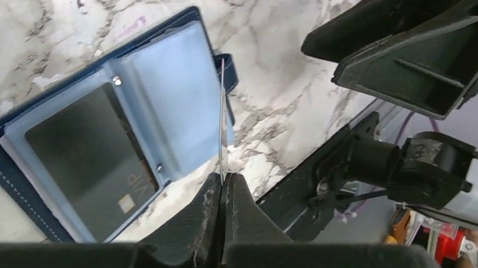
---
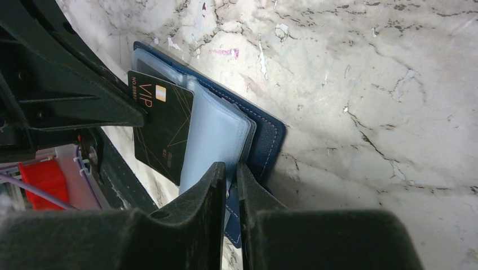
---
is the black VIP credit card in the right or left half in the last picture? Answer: left
